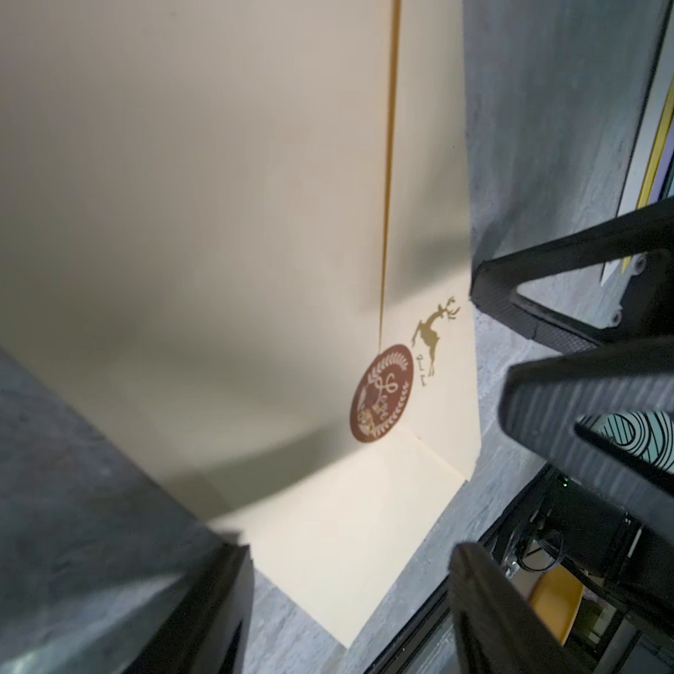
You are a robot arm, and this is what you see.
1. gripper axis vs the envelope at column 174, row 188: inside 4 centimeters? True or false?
false
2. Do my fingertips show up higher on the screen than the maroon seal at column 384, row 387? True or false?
false
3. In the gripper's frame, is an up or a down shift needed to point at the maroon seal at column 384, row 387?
up
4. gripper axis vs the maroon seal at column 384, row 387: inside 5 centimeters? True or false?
true
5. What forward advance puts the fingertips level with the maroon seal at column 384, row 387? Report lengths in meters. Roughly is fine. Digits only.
0.04
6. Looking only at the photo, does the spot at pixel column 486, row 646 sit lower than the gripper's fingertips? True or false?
true
